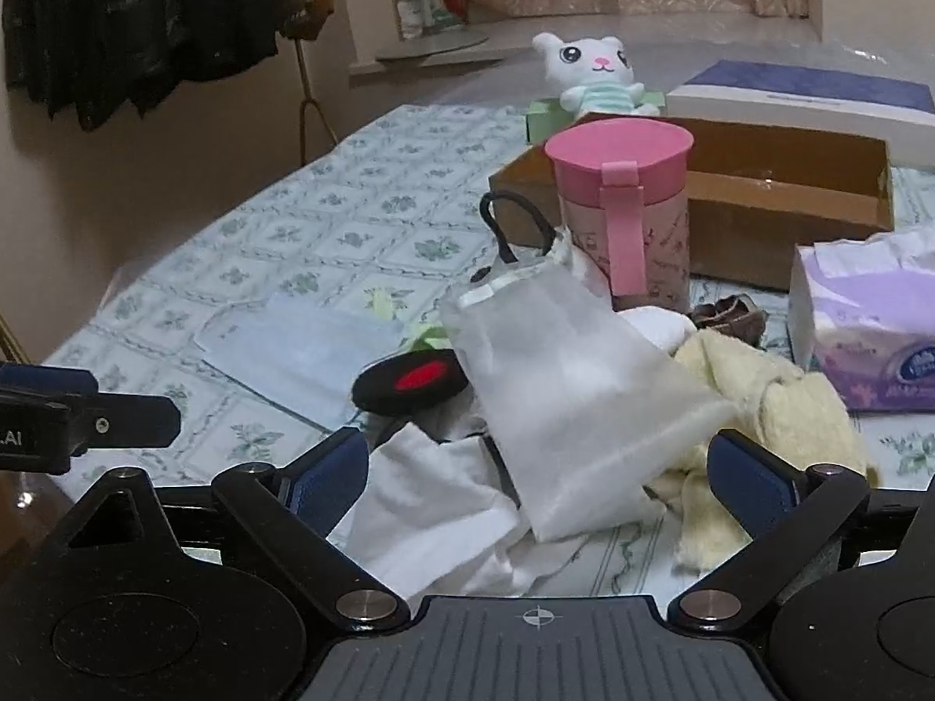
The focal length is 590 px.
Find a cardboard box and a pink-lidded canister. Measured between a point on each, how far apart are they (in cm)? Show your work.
Cardboard box: at (758, 211), depth ~ 39.3 cm
Pink-lidded canister: at (619, 168), depth ~ 31.8 cm
Gap across the image ~ 11.2 cm
Depth gap = 39.3 - 31.8 = 7.5 cm
Straight-line distance = sqrt(gap across the image**2 + depth gap**2) = sqrt(11.2**2 + 7.5**2) = 13.5 cm
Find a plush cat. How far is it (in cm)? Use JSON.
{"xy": [588, 73], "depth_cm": 69.7}
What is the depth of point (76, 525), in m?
0.061
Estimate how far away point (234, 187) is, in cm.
156.0
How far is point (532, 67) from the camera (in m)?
1.187
